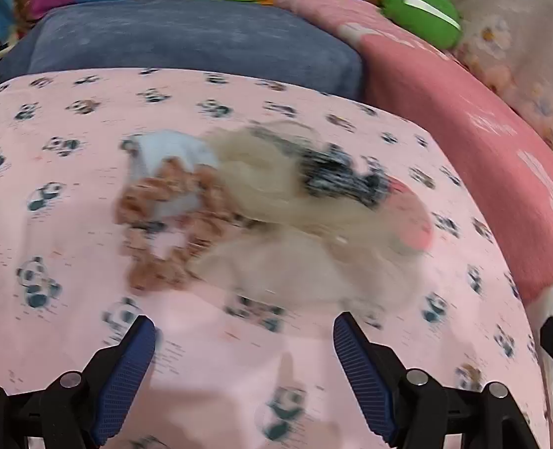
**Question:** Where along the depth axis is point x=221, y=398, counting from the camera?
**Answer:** I'd estimate 14.1 centimetres.

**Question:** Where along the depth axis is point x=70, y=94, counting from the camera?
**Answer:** I'd estimate 26.6 centimetres.

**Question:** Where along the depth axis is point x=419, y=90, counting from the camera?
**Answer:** I'd estimate 53.9 centimetres.

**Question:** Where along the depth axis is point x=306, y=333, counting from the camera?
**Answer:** I'd estimate 17.8 centimetres.

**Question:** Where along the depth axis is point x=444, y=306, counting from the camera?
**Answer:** I'd estimate 22.4 centimetres.

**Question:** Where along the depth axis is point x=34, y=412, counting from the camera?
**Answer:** I'd estimate 5.1 centimetres.

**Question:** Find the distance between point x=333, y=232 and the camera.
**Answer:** I'd estimate 18.2 centimetres.

